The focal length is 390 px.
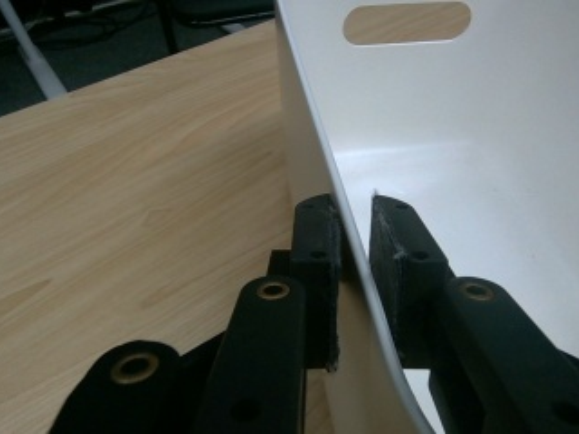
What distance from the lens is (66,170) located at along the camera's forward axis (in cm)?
31.5

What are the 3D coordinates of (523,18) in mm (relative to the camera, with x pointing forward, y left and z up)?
(237, -148, 125)

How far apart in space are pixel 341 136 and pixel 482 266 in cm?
13.3

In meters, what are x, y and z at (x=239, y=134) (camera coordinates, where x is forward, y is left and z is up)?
(0.337, 0.042, 0.070)

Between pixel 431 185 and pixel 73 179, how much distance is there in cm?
26.7

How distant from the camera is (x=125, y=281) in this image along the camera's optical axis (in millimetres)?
248

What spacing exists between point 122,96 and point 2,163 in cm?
11.3

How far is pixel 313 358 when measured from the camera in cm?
8.0

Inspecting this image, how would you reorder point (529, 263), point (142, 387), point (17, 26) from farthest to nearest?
point (17, 26)
point (529, 263)
point (142, 387)

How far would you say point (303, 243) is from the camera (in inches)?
3.31

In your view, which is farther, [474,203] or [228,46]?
[228,46]

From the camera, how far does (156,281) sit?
247mm

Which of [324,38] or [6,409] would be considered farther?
[324,38]

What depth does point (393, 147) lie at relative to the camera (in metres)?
0.292

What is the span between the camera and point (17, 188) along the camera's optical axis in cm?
30.4

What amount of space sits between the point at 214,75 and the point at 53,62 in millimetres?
1533

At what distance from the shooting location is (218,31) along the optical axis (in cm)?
161.5

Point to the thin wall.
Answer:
(357, 235)
